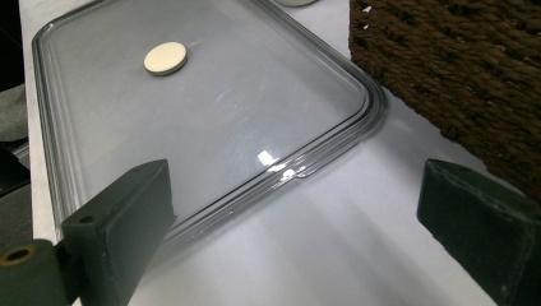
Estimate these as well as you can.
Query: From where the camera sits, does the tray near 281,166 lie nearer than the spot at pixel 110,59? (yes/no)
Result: yes
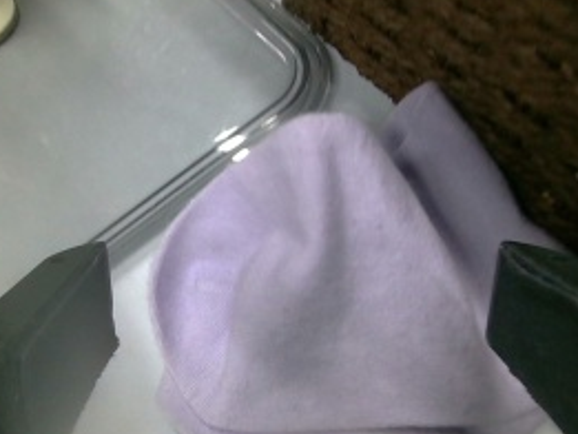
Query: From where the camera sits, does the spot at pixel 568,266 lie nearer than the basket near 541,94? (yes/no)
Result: yes
